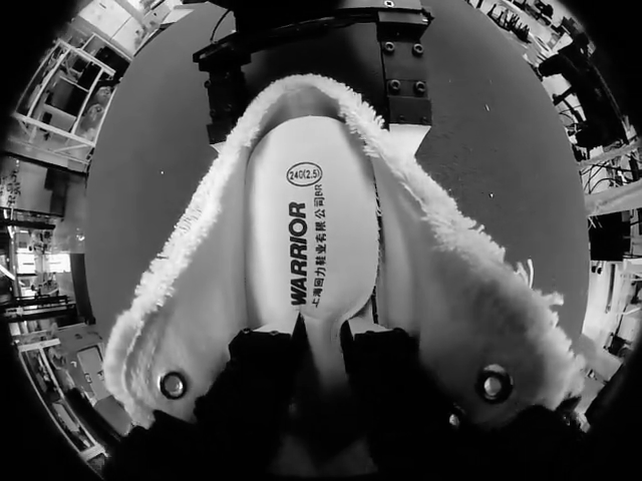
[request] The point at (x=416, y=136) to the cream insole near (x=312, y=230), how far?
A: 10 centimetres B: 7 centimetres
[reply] B: 7 centimetres
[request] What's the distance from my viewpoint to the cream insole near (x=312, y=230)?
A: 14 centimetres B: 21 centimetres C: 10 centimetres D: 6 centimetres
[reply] C: 10 centimetres
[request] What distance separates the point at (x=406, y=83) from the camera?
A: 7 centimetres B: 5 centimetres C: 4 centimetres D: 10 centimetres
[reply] A: 7 centimetres
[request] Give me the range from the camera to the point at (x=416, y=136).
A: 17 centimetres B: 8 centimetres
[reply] B: 8 centimetres
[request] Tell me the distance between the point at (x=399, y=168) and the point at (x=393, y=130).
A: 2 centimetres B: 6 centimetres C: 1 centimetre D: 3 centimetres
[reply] D: 3 centimetres
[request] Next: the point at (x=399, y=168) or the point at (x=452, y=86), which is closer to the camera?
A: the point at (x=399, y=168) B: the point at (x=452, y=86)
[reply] A: the point at (x=399, y=168)
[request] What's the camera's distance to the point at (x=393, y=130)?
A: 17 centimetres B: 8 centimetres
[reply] B: 8 centimetres
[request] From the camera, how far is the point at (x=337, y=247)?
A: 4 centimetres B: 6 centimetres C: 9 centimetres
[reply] C: 9 centimetres
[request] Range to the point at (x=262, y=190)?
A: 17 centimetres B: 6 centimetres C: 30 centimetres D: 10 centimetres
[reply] D: 10 centimetres
